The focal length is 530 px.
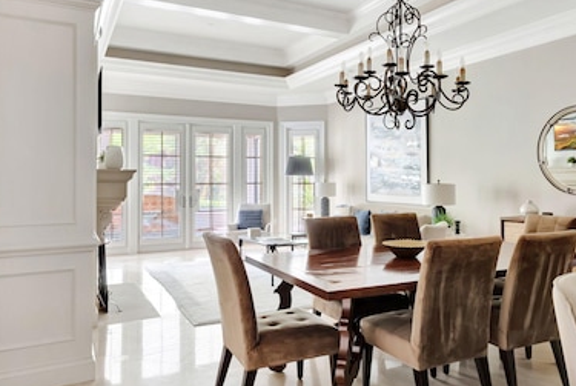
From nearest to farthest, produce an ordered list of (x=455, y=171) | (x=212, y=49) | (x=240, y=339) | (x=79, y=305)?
(x=240, y=339) → (x=79, y=305) → (x=455, y=171) → (x=212, y=49)

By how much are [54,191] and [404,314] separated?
6.91 feet

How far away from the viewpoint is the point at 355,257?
10.9 feet

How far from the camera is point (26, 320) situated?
3123 millimetres

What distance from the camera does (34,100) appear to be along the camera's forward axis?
10.1 ft

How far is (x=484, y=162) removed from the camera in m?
5.53

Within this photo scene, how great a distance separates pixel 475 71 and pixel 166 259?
4924 millimetres

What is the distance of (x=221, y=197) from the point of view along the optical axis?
28.9 ft

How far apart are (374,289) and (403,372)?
1.05m

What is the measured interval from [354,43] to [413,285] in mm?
4164

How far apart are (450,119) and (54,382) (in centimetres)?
471

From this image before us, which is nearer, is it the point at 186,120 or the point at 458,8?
the point at 458,8

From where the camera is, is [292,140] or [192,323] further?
[292,140]

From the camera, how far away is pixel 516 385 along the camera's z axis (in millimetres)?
2852

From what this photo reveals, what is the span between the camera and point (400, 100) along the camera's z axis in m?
3.37

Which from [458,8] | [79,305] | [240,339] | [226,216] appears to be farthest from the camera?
[226,216]

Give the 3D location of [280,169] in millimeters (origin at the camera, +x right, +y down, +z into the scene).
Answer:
(-113, -407, 9052)

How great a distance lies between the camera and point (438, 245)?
7.67ft

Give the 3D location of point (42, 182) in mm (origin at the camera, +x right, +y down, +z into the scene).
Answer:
(-1386, -68, 3123)

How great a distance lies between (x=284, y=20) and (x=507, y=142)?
8.73 ft

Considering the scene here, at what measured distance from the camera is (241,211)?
815 centimetres

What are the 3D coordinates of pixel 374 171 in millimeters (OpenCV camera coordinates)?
(1248, -316, 7471)

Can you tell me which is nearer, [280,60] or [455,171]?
[455,171]
